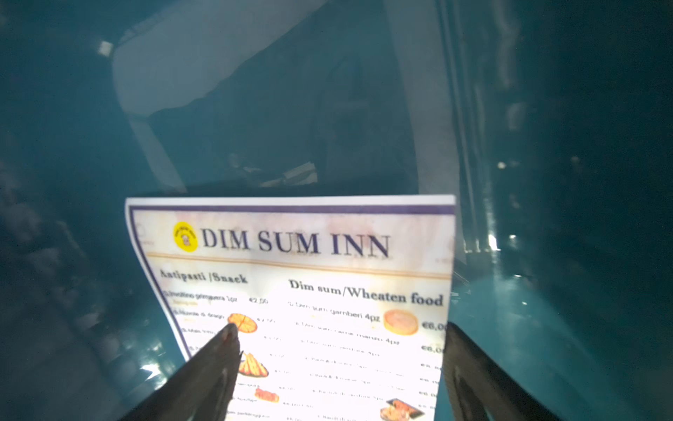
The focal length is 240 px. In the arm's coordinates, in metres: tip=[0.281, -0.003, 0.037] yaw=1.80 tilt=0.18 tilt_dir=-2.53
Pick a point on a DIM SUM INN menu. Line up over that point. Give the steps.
DIM SUM INN menu: pixel (326, 275)
Spot straight below the gripper: (341, 313)
Offset right in the image: about -0.007 m
Offset up in the image: about 0.018 m
Image right, in the arm's axes = (cos(yaw), sin(yaw)) = (cos(1.80), sin(1.80)) = (-0.227, 0.974)
Image up, in the arm's axes = (-sin(yaw), cos(yaw)) = (-0.974, -0.227)
Move = offset right * image right + offset up * image up = -0.007 * (-0.227, 0.974) + 0.018 * (-0.974, -0.227) = (-0.016, -0.011) m
Goal = tip + move = (0.281, -0.003) + (-0.016, -0.011) = (0.265, -0.014) m
Length of the move = sqrt((-0.016)^2 + (-0.011)^2) = 0.019 m
Lined up already (within 0.02 m)? 0.019 < 0.02, so yes
